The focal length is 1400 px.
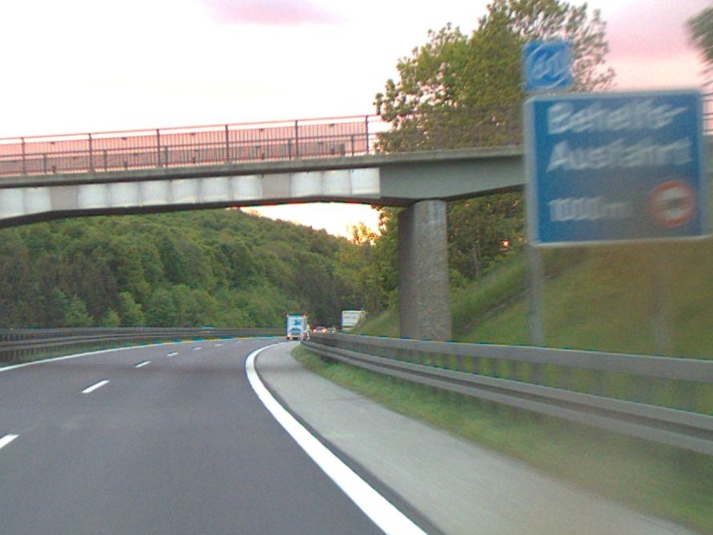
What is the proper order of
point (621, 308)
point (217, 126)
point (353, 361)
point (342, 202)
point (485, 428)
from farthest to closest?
1. point (342, 202)
2. point (217, 126)
3. point (353, 361)
4. point (621, 308)
5. point (485, 428)

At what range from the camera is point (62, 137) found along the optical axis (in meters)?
45.1

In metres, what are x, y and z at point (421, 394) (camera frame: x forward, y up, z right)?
(26.60, -2.28, 1.21)

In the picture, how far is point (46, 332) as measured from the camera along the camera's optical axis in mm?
59011

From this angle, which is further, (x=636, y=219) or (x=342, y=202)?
(x=342, y=202)

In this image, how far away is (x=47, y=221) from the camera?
49.8 meters

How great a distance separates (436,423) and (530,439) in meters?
4.91

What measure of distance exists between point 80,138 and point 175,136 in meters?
3.15

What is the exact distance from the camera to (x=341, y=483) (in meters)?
13.6

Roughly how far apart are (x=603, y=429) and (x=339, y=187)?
98.0ft

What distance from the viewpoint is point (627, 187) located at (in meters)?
19.8

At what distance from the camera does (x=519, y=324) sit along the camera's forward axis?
39.2 meters

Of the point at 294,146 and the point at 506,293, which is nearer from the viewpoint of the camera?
the point at 294,146

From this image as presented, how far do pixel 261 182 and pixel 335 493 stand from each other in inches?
1302

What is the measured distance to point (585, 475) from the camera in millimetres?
13981

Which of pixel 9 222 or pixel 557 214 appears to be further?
pixel 9 222

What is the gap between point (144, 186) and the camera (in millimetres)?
45473

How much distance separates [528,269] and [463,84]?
26.0m

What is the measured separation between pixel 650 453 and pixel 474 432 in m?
4.61

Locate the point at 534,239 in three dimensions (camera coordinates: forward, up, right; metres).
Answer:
(19.55, 0.35, 2.41)

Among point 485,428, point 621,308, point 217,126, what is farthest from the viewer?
point 217,126

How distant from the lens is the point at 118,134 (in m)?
45.2

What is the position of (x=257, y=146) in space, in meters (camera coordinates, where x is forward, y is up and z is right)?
(45.16, 3.73, -3.18)
